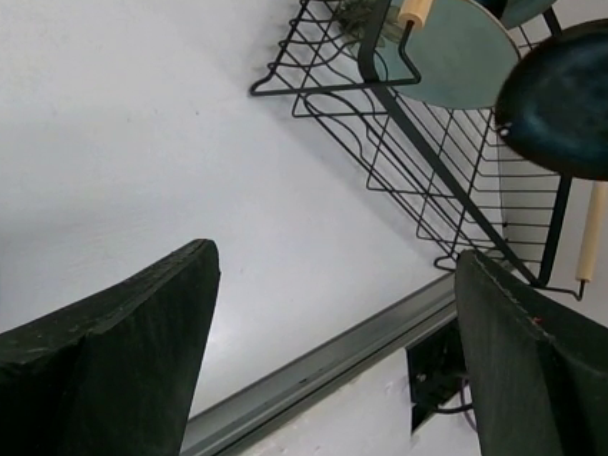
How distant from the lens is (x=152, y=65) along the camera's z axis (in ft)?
1.467

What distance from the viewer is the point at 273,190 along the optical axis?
0.548 meters

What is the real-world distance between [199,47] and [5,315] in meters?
0.251

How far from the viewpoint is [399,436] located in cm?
71.9

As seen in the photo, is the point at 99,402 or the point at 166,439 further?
the point at 166,439

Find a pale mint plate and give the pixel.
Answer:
(449, 56)

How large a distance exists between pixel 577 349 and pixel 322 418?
0.563 m

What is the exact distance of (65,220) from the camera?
1.342ft

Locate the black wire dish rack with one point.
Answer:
(328, 59)

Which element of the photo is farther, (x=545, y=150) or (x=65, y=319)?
(x=545, y=150)

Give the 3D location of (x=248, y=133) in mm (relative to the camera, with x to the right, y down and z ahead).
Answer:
(-50, -87, 520)

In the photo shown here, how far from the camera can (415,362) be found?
2.394 feet

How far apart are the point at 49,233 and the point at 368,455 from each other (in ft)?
1.492

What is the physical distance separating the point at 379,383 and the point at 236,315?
242mm

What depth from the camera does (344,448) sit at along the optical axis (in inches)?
25.15

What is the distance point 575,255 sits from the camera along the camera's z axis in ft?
2.387

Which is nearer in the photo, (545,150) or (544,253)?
(545,150)

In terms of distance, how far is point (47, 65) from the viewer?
0.393 meters

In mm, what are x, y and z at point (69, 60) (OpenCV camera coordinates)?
(-164, -118, 402)
